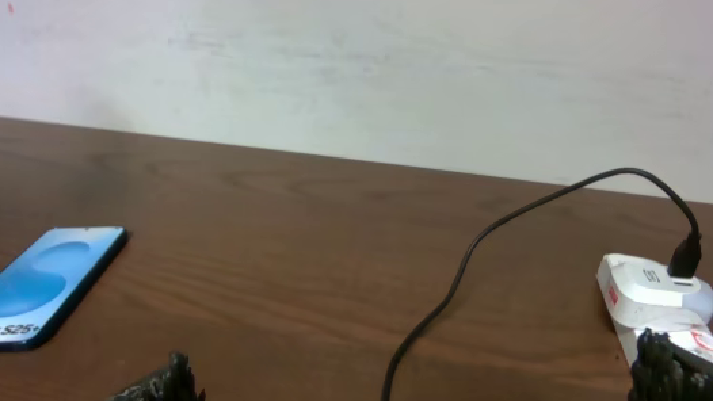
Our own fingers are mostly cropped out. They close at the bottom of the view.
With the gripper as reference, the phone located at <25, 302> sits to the left.
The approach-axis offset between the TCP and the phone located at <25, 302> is 20.7 cm.
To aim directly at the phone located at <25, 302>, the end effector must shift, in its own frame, down.
